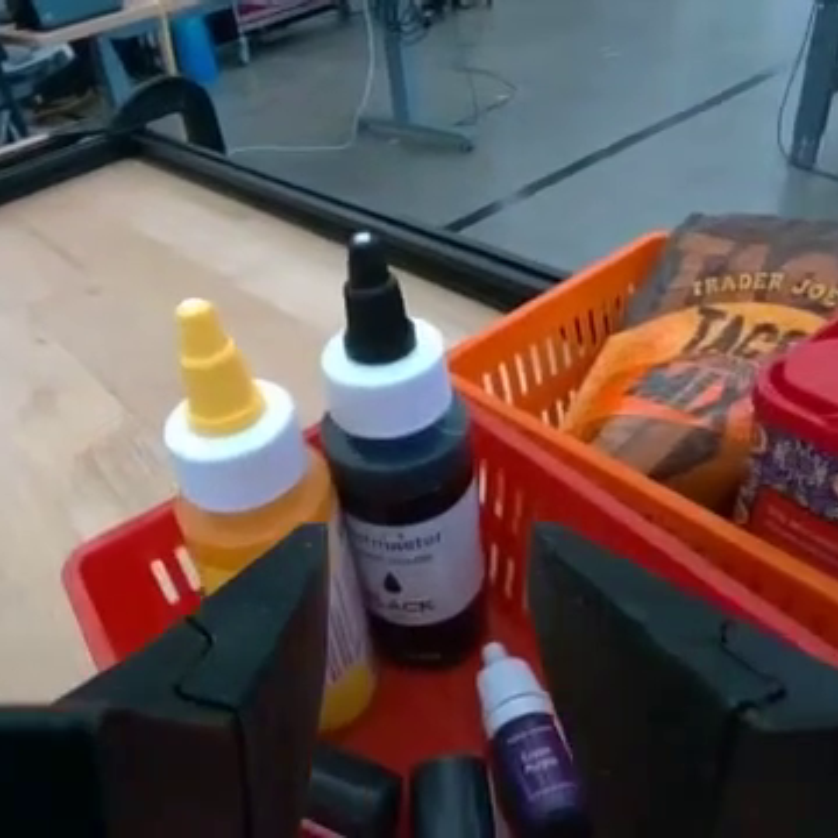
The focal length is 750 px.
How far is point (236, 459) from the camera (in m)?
0.141
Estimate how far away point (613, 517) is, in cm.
16.6
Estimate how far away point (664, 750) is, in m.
0.068
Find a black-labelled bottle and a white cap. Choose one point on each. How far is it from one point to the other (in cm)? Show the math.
Black-labelled bottle: pixel (399, 445), depth ≈ 15.9 cm
White cap: pixel (387, 396), depth ≈ 15.2 cm
Difference across the image ≈ 1.0 cm
Depth difference = 15.9 - 15.2 = 0.7 cm
Total distance = √(difference across the image² + depth difference²) = √(1.0² + 0.7²) = 1.2 cm
